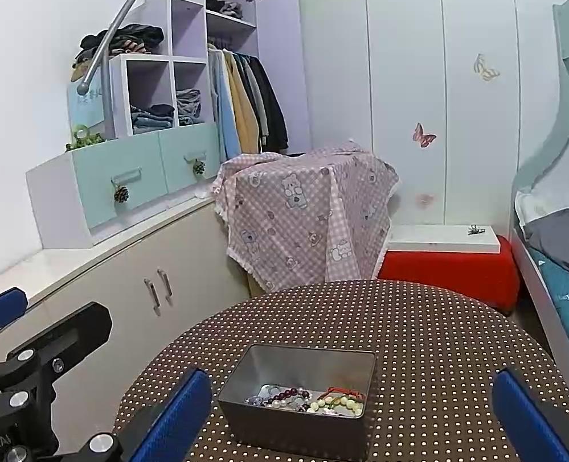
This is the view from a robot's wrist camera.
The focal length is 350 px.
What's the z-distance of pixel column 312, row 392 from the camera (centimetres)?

37.0 centimetres.

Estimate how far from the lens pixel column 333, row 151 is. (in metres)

It's roughly 1.647 metres from the lens.

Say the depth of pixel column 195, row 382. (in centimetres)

It's about 10.1 centimetres away.

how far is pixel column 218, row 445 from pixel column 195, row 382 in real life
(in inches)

About 11.1 inches apart.

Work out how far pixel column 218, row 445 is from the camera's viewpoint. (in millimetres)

That's 318 millimetres.

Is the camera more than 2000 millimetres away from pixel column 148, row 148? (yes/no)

No

